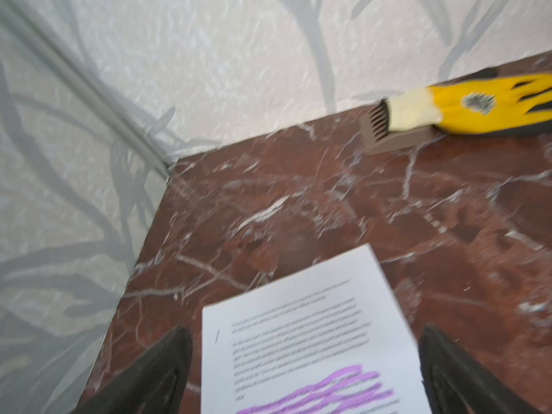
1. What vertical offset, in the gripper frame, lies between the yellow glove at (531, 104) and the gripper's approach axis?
up by 6.3 centimetres
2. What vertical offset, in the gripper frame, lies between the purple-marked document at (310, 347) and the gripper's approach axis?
down by 13.6 centimetres
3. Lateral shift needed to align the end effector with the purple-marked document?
right by 0.7 centimetres
